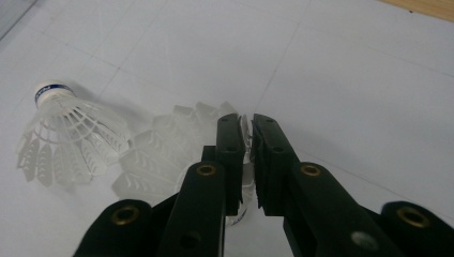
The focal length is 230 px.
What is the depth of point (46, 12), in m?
0.222
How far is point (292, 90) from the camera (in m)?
0.179
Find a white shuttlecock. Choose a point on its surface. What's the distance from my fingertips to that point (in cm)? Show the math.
Where the fingertips would meet: pixel (245, 142), depth ≈ 11.2 cm
White shuttlecock: pixel (76, 134), depth ≈ 18.0 cm
Ahead = object depth − fingertip depth = 18.0 − 11.2 = 6.8 cm
Right of the fingertips ≈ -12.6 cm
Down from the fingertips ≈ -0.2 cm
Total distance = √(ahead² + right² + down²) = √(6.8² + (-12.6)² + (-0.2)²) = 14.3 cm
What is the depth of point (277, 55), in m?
0.190
